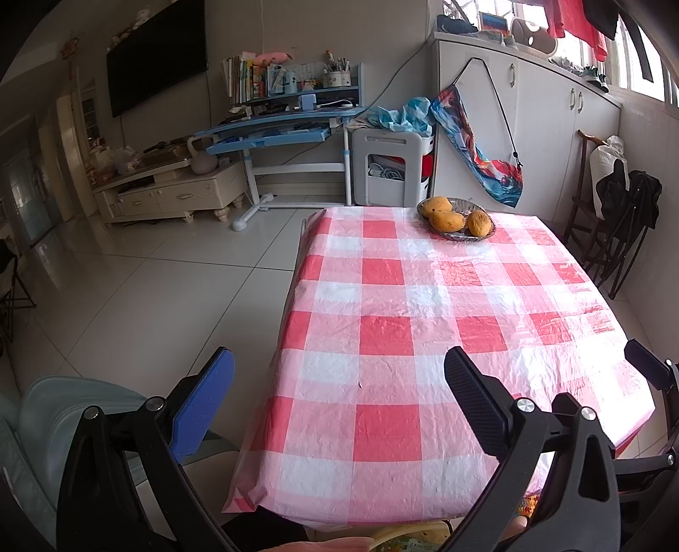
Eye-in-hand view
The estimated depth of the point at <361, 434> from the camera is 18.7cm.
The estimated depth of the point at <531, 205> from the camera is 111.8cm.
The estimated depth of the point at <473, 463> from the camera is 15.2cm.
